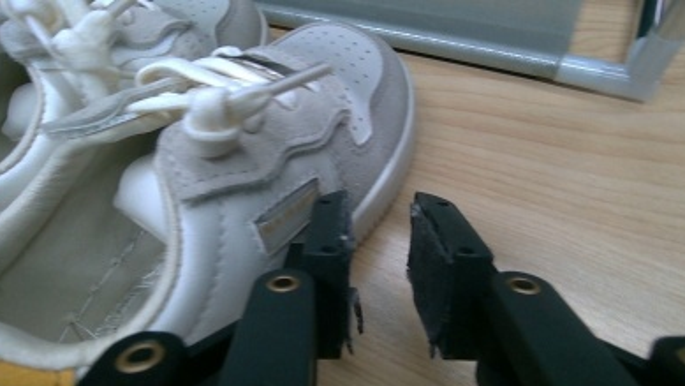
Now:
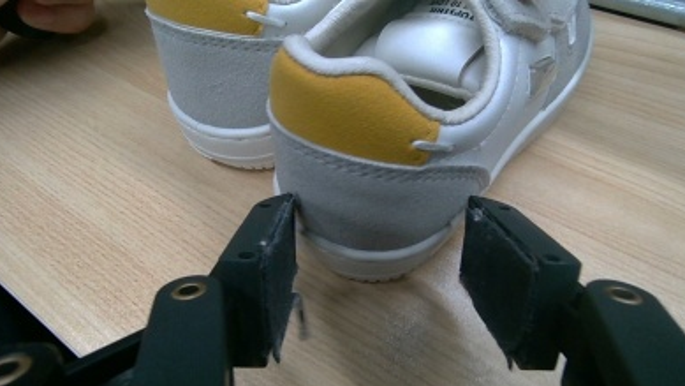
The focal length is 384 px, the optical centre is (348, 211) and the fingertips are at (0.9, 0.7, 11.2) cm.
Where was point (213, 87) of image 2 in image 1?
out of view
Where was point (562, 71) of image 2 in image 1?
[354, 177]
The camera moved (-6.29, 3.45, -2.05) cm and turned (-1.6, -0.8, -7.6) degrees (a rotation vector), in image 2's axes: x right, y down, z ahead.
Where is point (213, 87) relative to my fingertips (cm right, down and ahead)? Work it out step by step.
Same point in image 1: out of view, so can't triangulate
Depth by eye ≈ 12.5 cm
Right of the camera = (x - centre x) · depth / focal length = (213 - 348) · 12.5 / 384 = -4.4 cm
Down from the camera = (y - centre y) · depth / focal length = (87 - 211) · 12.5 / 384 = -4.0 cm
From the fingertips = (right, down, depth) - fingertips = (-4.4, -4.0, 12.5) - (0.9, 0.7, 11.2) = (-5.3, -4.7, 1.3) cm
Between the fingers? no
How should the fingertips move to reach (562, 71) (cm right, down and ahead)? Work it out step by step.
Same point in image 1: (354, 177)
Lens distortion: small
With the camera's turn undone = (354, 177) rotated by (1.6, 0.8, 7.6) degrees = (365, 168)
Parallax in x = 365 - 562 = -197 px
Pixels from centre = 365 - 348 = 17 px
Depth = (focal length · move right - pixels from centre · move ahead) / parallax = (384 · (-6.29) - 17 · (-2.05)) / (-197) = (-2415.36 - (-34.85)) / (-197) = -2380.51 / (-197) = 12.1 cm
Right of the camera = (x - centre x) · depth / focal length = (562 - 348) · 12.1 / 384 = 6.7 cm
Down from the camera = (y - centre y) · depth / focal length = (71 - 211) · 12.1 / 384 = -4.4 cm
From the fingertips = (right, down, depth) - fingertips = (6.7, -4.4, 12.1) - (0.9, 0.7, 11.2) = (5.8, -5.1, 0.9) cm
Between the fingers? no
